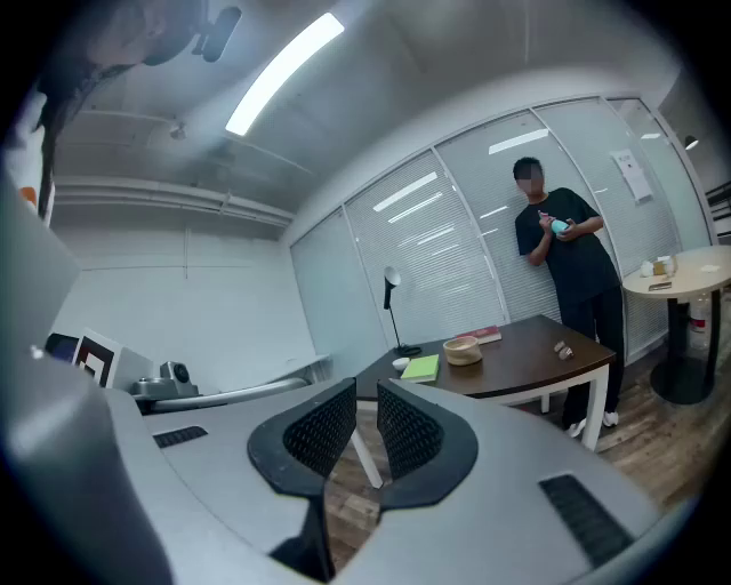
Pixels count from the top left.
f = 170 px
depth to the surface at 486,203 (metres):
1.1
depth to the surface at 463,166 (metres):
1.1
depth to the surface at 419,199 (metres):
1.4
